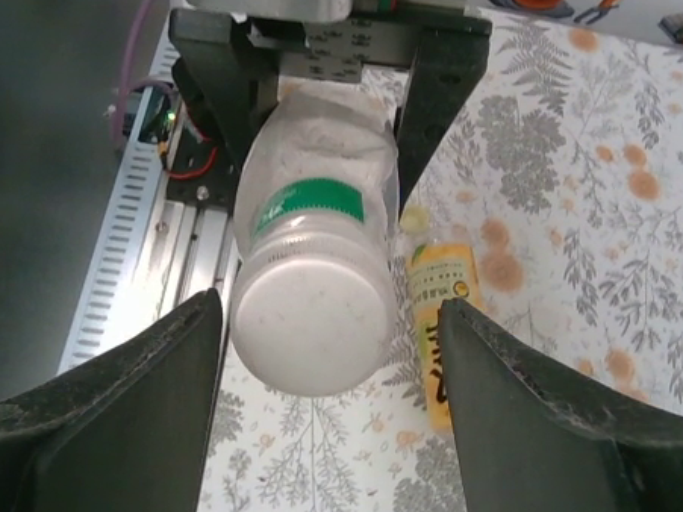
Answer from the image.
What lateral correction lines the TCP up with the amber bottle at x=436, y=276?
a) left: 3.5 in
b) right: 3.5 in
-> b
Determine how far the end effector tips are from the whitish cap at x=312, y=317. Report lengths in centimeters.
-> 1.2 cm.
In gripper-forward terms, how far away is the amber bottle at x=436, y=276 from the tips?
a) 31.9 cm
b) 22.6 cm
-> b
